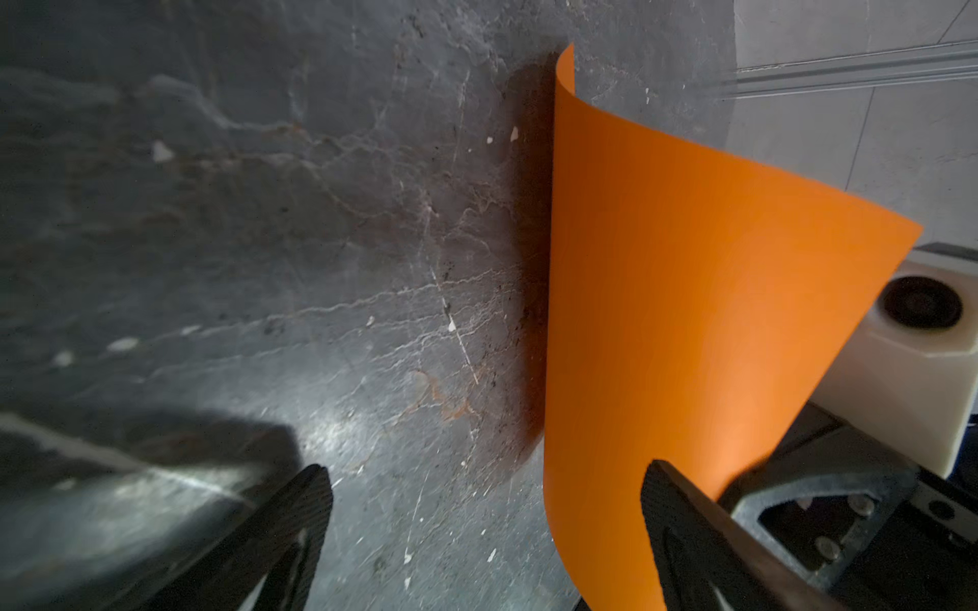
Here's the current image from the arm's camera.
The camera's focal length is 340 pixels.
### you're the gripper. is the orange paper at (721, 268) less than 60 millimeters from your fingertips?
No

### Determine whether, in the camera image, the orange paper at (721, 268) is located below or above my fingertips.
Above

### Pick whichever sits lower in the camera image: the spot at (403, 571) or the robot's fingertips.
The spot at (403, 571)

